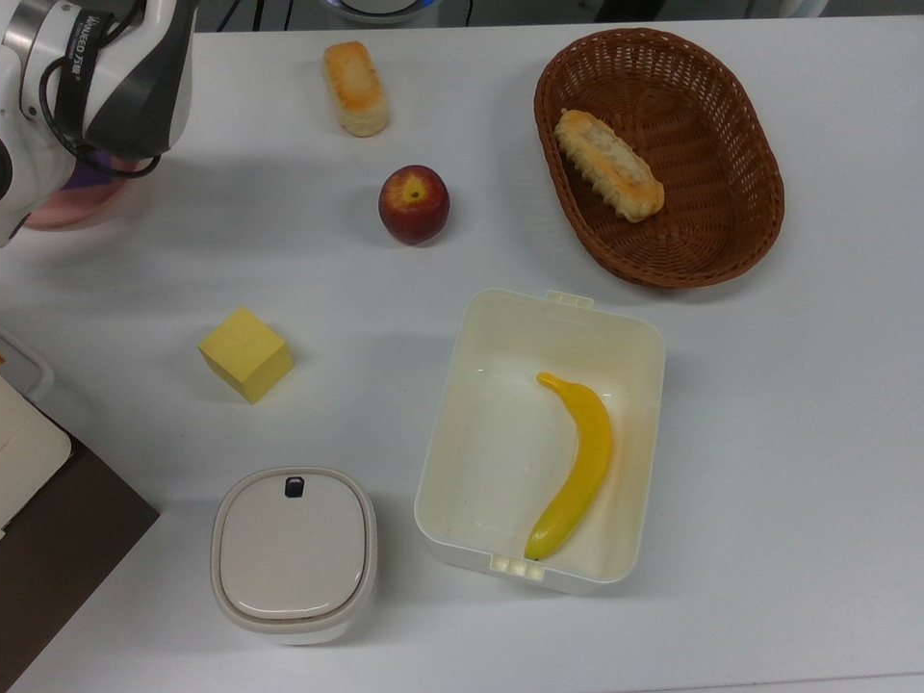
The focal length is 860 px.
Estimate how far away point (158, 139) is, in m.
0.677
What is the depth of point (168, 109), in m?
0.667
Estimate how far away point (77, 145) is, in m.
0.826
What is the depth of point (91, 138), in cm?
67.3
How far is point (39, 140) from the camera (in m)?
0.673
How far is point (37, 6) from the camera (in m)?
0.635
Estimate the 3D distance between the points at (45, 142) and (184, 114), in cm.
11.3
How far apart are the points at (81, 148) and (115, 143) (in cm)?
19.4
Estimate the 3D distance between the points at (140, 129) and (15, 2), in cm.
12.1
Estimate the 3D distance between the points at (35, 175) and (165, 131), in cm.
10.2
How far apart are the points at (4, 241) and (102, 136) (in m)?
0.183
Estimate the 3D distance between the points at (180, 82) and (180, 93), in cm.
0.9
